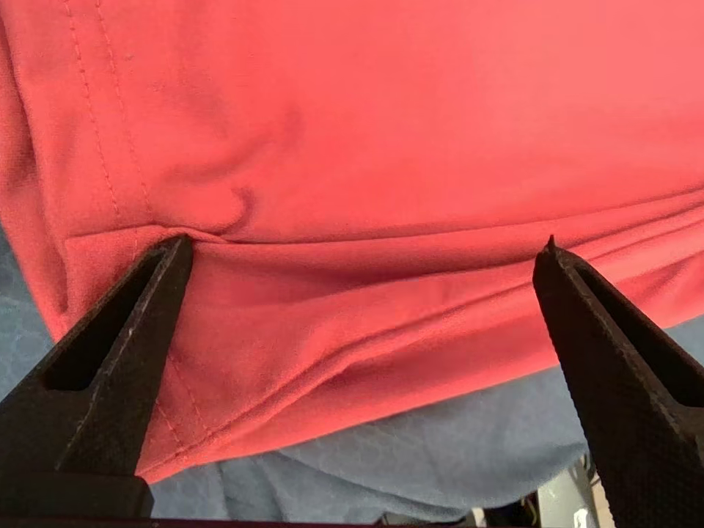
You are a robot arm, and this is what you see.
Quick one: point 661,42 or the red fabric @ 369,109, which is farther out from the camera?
The more distant is point 661,42.
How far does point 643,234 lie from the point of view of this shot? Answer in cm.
It's roughly 16.7 centimetres from the lens.
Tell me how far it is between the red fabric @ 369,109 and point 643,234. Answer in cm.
Approximately 10.5 centimetres.
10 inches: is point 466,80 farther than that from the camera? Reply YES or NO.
NO.
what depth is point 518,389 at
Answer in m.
Approximately 0.193 metres.
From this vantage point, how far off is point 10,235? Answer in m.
Estimated at 0.112 metres.
